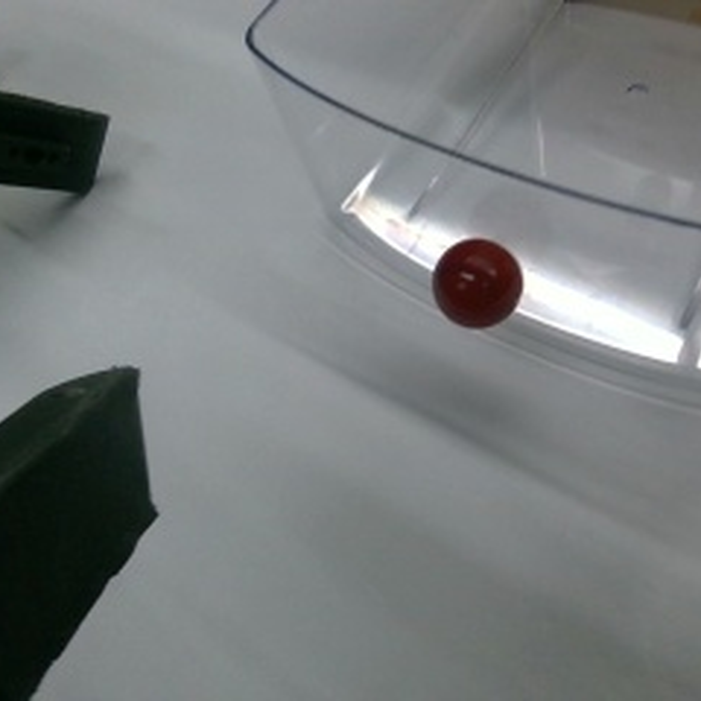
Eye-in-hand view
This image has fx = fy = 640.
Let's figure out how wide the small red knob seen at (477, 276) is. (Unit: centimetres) about 1.6 cm
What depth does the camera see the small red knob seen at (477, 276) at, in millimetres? about 117 mm
